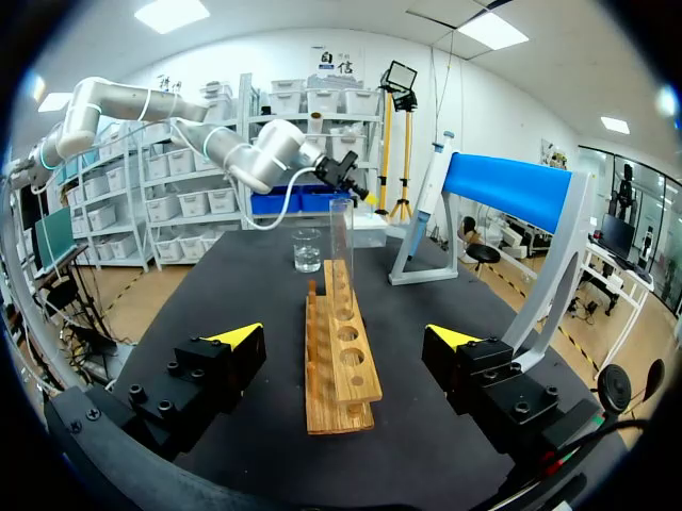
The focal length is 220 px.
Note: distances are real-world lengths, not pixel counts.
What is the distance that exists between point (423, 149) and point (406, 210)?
0.82 meters

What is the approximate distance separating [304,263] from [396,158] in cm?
219.2

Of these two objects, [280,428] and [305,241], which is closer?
[280,428]

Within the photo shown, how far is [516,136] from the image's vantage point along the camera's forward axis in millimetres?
2401

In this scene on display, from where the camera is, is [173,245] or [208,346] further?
[173,245]

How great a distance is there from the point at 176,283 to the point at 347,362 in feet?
7.18

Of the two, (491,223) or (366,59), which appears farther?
(491,223)

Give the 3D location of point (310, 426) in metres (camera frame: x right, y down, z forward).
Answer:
(-0.035, 0.177, 0.172)

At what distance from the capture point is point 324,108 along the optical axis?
1609mm

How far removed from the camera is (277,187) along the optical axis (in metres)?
2.26

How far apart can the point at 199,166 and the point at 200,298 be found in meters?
1.73

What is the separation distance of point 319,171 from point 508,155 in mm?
3399

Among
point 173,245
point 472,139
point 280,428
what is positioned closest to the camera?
point 280,428

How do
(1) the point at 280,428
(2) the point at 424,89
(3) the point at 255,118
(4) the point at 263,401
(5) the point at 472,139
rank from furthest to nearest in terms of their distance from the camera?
(5) the point at 472,139 > (2) the point at 424,89 > (3) the point at 255,118 > (4) the point at 263,401 > (1) the point at 280,428

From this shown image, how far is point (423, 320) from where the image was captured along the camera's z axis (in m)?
0.35

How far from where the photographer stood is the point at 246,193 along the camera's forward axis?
174.5 centimetres

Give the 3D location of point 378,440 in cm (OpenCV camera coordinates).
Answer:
(3.4, 19.6, 16.7)

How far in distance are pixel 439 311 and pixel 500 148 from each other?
131.31 inches

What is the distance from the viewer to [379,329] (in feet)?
1.10

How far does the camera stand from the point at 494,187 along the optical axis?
0.754 feet

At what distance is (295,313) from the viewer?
0.37 metres

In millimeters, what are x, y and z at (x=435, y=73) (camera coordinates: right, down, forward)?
(1088, -2135, 1951)

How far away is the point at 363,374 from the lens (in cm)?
16.5
